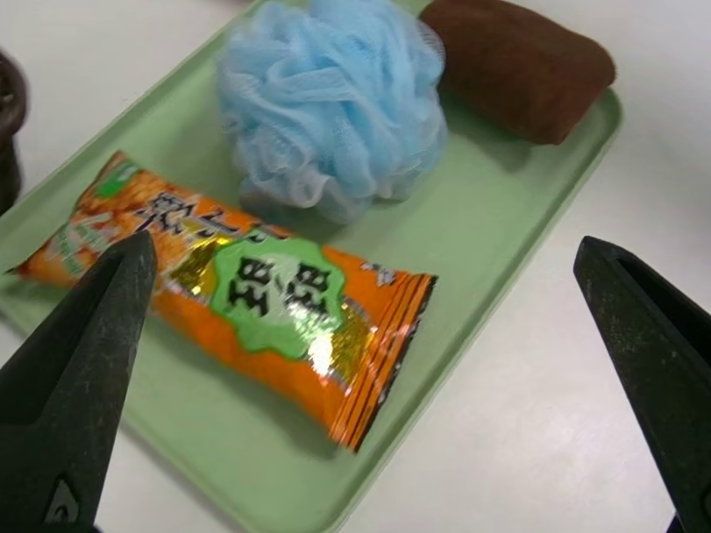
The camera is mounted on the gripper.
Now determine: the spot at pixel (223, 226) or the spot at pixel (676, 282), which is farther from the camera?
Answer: the spot at pixel (676, 282)
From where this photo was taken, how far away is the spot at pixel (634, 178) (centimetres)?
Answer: 40.2 cm
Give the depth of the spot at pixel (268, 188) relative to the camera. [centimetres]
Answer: 30.7 cm
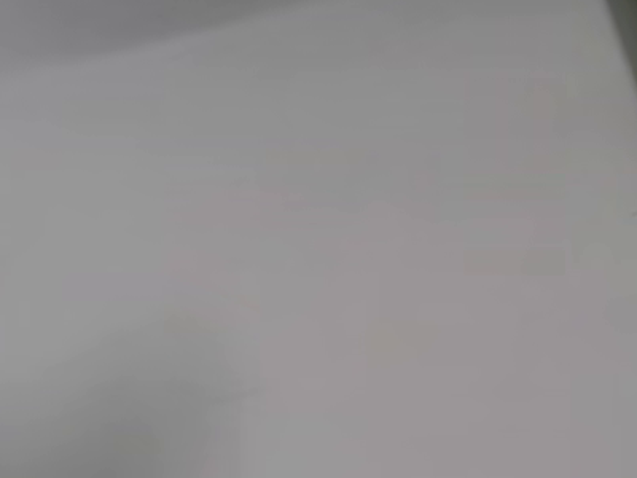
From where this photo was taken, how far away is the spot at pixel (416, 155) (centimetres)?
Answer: 32.8 cm
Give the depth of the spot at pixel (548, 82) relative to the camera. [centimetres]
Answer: 33.6 cm
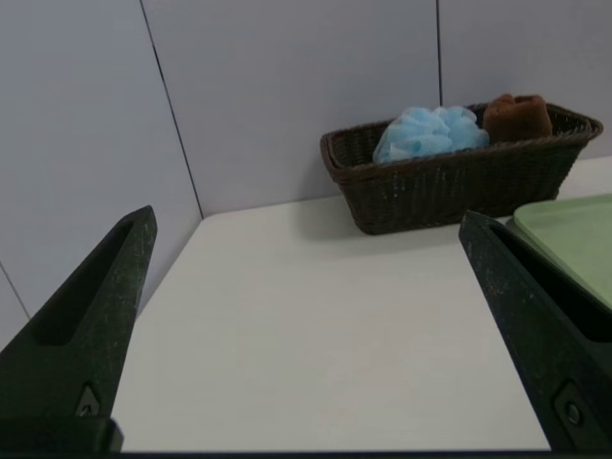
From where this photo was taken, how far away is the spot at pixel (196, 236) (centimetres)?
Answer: 63.6 cm
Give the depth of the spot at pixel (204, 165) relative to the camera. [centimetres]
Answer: 66.7 cm
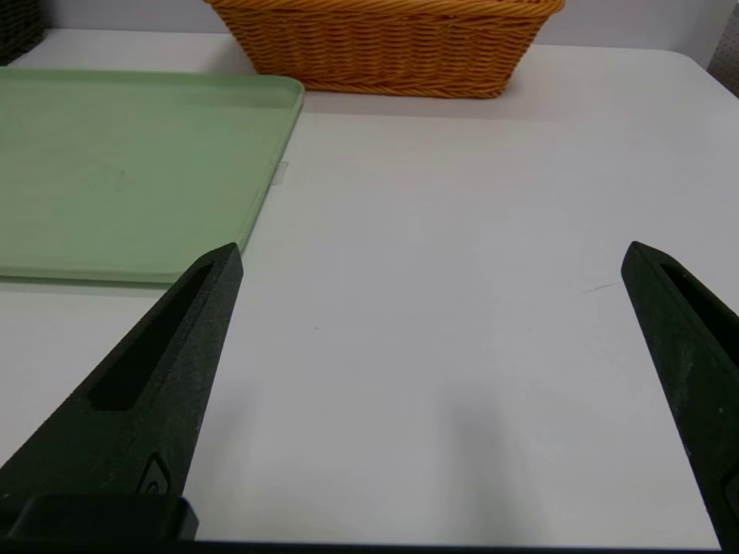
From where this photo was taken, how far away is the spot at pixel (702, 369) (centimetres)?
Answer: 8.3 cm
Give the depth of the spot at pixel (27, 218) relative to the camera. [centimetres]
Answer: 30.8 cm
